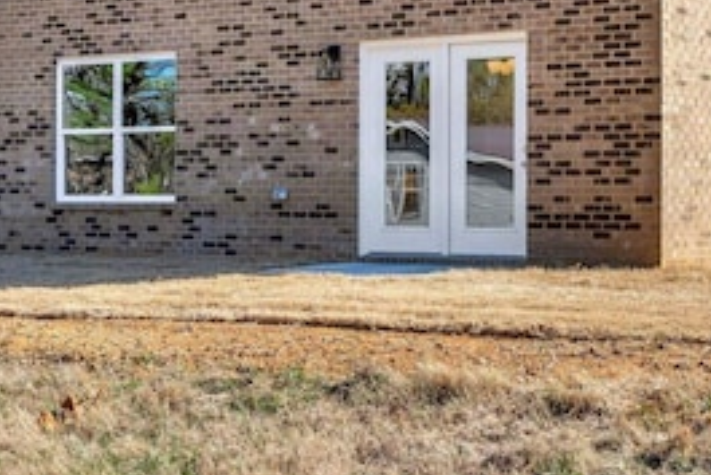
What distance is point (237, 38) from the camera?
17.4 m

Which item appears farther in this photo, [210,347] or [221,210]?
[221,210]

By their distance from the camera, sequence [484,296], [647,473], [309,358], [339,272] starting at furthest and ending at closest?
[339,272] > [484,296] > [309,358] > [647,473]

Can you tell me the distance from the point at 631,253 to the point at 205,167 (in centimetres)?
517

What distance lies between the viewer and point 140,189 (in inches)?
726

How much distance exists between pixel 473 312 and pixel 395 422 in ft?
7.76

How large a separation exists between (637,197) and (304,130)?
385 centimetres

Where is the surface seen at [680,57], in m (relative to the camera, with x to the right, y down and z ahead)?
(3.07, -1.70, 14.99)

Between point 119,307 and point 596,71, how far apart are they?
5.46 m

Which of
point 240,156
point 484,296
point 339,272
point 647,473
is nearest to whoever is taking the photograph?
point 647,473

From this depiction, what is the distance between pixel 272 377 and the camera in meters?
9.77

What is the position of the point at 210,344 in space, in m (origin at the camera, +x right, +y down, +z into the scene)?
(-0.96, 0.70, 10.58)

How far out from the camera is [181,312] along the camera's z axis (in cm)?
1163

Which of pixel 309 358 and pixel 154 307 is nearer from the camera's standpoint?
pixel 309 358

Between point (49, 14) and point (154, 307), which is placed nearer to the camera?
point (154, 307)

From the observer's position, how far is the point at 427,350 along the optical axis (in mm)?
9970

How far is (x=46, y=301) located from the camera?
12637mm

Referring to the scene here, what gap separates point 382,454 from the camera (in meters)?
8.32

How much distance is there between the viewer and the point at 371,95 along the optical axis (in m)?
16.5

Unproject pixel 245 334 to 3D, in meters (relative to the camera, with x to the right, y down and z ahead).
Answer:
(-0.74, 0.65, 10.84)

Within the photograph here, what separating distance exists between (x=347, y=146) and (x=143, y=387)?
7.21 metres

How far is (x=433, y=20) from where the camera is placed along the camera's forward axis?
16.0 metres

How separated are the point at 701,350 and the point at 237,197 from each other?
871 cm
